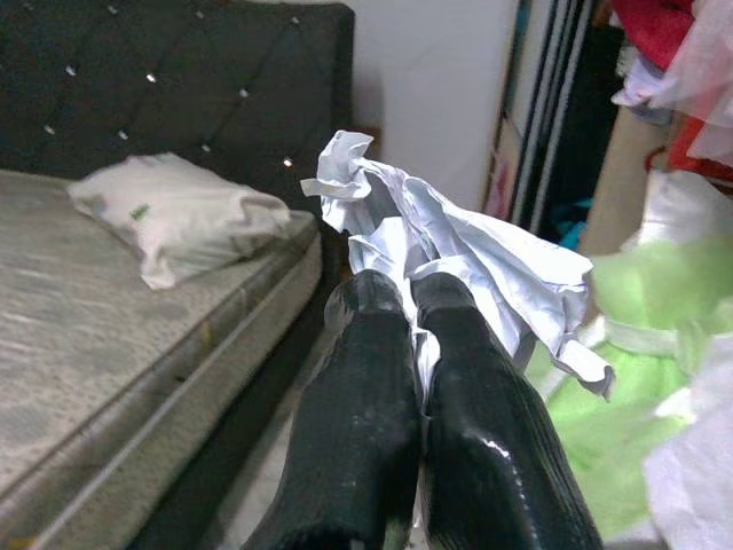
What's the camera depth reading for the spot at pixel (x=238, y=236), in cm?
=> about 101.1 cm
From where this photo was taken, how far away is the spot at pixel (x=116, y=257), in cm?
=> about 102.5 cm
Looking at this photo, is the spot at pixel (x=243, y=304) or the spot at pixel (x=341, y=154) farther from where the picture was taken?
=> the spot at pixel (x=243, y=304)
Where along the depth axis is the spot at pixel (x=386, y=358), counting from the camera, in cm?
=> about 6.4 cm
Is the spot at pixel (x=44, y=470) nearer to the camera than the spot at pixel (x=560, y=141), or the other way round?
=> the spot at pixel (x=44, y=470)
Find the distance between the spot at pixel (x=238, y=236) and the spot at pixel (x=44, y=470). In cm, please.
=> about 56.7 cm
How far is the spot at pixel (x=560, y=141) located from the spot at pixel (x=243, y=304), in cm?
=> about 67.2 cm
